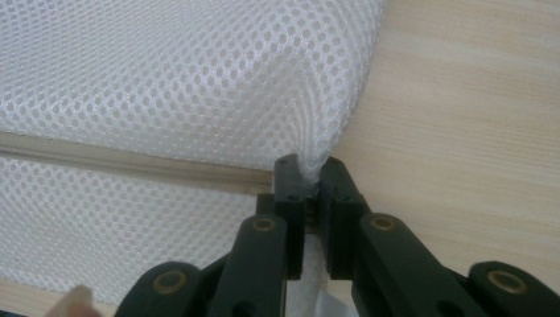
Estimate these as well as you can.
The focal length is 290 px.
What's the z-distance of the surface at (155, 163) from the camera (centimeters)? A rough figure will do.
12 centimeters.
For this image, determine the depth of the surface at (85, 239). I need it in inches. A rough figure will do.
5 inches.
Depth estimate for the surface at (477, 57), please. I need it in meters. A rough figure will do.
0.15 meters.
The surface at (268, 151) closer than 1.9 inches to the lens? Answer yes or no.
No.
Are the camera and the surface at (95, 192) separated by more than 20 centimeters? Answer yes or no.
No.
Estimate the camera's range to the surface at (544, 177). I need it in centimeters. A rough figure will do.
15 centimeters.
